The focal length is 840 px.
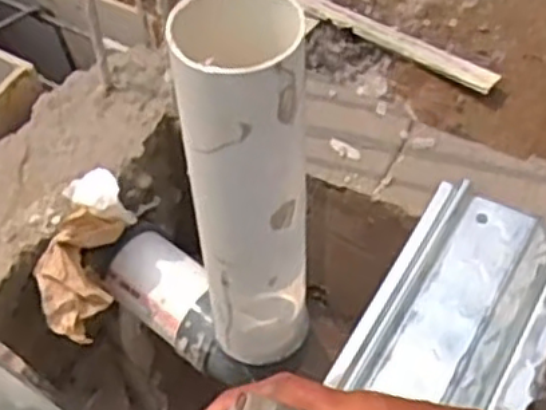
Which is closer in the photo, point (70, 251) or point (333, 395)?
point (333, 395)

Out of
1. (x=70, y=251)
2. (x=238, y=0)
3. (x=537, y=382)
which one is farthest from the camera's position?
(x=70, y=251)

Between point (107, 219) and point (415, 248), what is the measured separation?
0.879 feet

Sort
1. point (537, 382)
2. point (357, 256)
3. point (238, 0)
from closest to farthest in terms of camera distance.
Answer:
point (238, 0), point (537, 382), point (357, 256)

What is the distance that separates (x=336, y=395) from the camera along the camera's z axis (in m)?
0.355

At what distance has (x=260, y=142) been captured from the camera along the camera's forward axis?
478 mm

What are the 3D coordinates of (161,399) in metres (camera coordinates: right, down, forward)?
(-0.143, 0.249, 1.059)

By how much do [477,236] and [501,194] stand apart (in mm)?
47

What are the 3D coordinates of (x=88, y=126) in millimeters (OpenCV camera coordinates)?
(-176, -74, 802)

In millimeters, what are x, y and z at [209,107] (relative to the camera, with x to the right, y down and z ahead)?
(-34, -52, 454)

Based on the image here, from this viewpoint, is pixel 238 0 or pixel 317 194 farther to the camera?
pixel 317 194

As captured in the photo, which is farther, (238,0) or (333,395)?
(238,0)

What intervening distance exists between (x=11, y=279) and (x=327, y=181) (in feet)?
0.923

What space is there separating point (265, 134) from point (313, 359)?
1.780ft

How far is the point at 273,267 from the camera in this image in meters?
0.572

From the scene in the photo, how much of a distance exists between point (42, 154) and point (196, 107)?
36.5 centimetres

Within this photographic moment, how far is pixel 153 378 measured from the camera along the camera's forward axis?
106.8 cm

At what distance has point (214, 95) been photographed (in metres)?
0.446

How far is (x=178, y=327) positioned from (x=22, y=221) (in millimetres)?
166

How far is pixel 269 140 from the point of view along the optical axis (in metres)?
0.479

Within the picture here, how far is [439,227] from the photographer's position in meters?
0.695

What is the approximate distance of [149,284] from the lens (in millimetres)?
764

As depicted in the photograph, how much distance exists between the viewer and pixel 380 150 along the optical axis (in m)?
0.756
